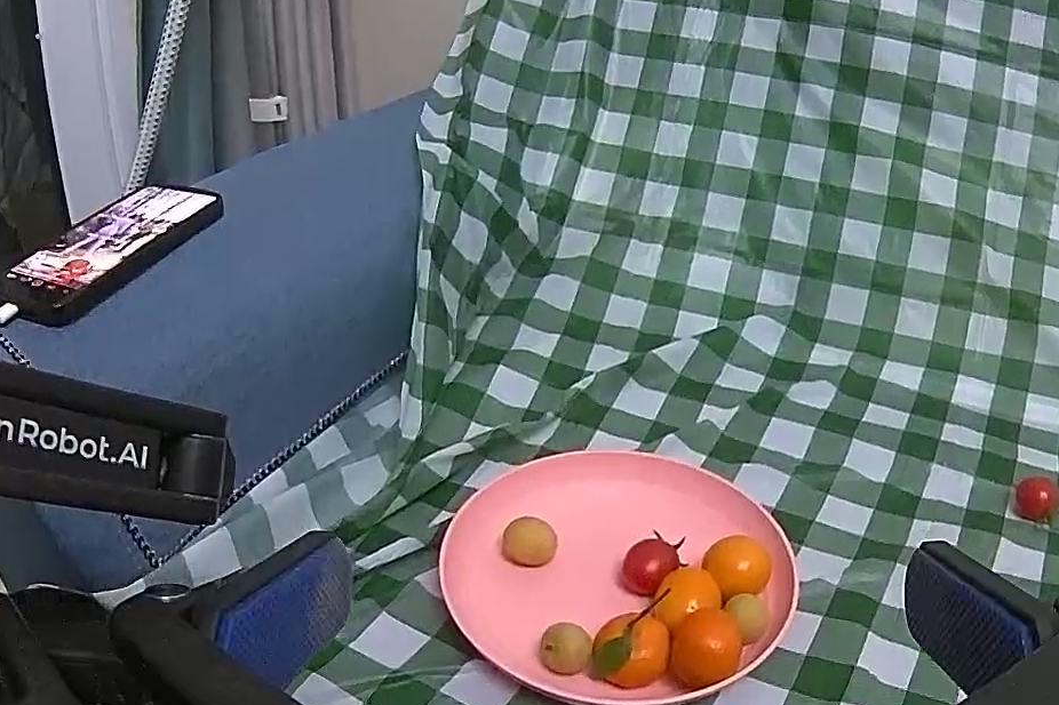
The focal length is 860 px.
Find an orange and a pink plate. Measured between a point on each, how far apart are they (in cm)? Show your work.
Orange: pixel (705, 647), depth ≈ 39.9 cm
Pink plate: pixel (603, 497), depth ≈ 53.5 cm
Gap in the image plane ≈ 7.4 cm
Depth gap = 53.5 - 39.9 = 13.6 cm
Total distance = √(gap in the image plane² + depth gap²) = √(7.4² + 13.6²) = 15.5 cm
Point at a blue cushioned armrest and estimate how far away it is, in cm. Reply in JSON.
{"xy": [267, 317], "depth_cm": 48.7}
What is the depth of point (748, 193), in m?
0.754
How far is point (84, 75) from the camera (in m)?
1.009
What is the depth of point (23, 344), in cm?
37.2
